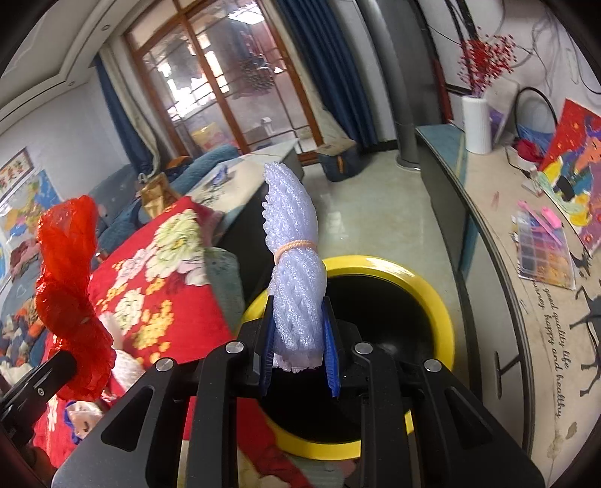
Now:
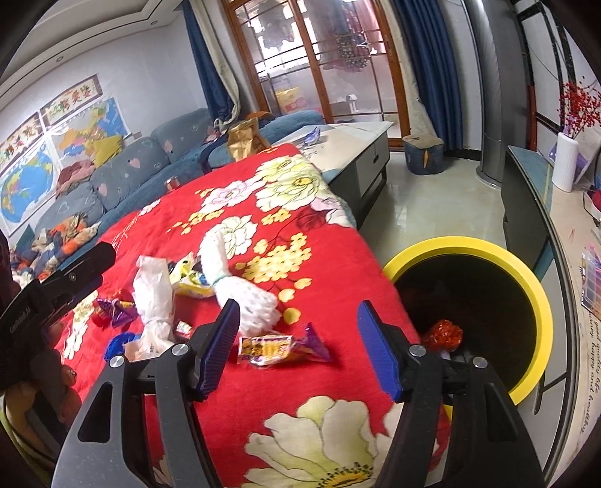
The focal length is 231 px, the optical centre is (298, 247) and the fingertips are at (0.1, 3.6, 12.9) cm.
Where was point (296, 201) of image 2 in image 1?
[169, 267]
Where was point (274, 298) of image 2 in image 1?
[139, 363]
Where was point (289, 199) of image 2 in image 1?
[165, 266]
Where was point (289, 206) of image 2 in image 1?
[163, 273]
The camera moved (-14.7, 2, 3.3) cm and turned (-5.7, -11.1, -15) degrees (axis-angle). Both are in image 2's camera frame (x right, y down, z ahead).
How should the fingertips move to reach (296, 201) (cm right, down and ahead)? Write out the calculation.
Match in image 1: (169, 267)
Lens distortion: too large to triangulate
Estimated depth ≈ 35.9 cm
Right of the camera = (x − centre x) × depth / focal length = (296 − 298) × 35.9 / 231 = -0.3 cm
Down from the camera = (y − centre y) × depth / focal length = (201 − 247) × 35.9 / 231 = -7.1 cm
From the fingertips = (right, down, depth) − fingertips = (-0.3, -7.1, 35.9) − (0.1, 3.6, 12.9) = (-0.4, -10.7, 23.0) cm
Between the fingers? no
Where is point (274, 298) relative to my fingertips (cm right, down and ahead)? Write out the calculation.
Match in image 1: (139, 363)
Lens distortion: too large to triangulate
Estimated depth ≈ 20.1 cm
Right of the camera ≈ -2.2 cm
Down from the camera ≈ 4.6 cm
From the fingertips = (right, down, depth) − fingertips = (-2.2, 4.6, 20.1) − (0.1, 3.6, 12.9) = (-2.3, 1.0, 7.2) cm
Between the fingers? no
